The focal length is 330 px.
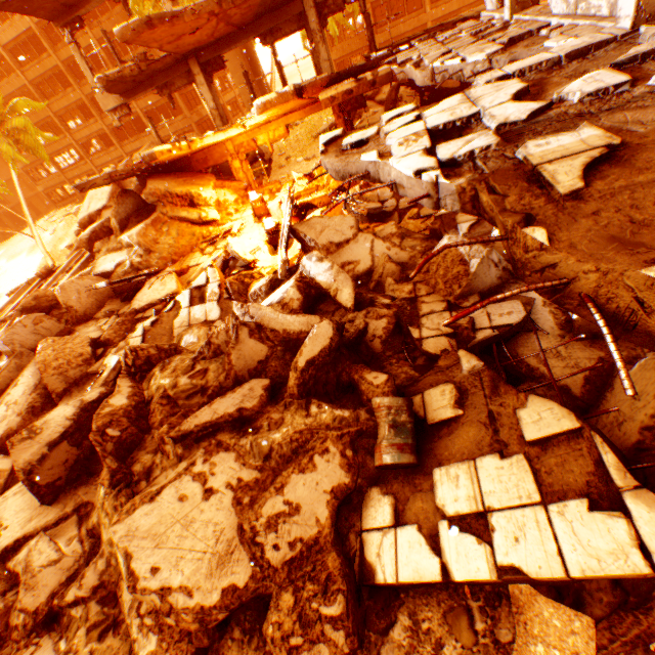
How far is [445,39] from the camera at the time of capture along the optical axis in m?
8.91

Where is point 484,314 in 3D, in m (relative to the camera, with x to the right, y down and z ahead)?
(2.63, -0.21, 5.49)

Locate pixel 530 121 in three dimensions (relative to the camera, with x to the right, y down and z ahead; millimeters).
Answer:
(1897, -1926, 3059)

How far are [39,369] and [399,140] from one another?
419 inches

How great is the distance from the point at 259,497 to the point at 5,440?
8926 mm

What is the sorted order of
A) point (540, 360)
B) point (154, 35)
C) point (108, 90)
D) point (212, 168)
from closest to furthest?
1. point (540, 360)
2. point (154, 35)
3. point (108, 90)
4. point (212, 168)

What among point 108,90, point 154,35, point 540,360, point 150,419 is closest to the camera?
point 540,360

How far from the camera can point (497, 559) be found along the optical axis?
2.98m

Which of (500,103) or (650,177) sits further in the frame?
(500,103)

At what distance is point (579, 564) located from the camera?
8.42 ft

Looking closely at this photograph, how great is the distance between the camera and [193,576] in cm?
378

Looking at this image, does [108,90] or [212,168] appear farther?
[212,168]

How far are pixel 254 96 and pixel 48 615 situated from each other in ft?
53.4

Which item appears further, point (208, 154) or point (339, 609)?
point (208, 154)

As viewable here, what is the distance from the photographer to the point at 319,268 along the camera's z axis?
649 cm

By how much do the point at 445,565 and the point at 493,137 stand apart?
412 cm

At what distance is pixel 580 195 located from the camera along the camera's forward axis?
2.01 m

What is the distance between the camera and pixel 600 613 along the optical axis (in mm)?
3469

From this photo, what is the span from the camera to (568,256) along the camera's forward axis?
68.6 inches

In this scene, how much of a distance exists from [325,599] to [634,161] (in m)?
4.66

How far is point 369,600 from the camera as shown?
382 cm

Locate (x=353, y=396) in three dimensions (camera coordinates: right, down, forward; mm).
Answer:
(428, 1134, 5375)

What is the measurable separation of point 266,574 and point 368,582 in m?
1.20
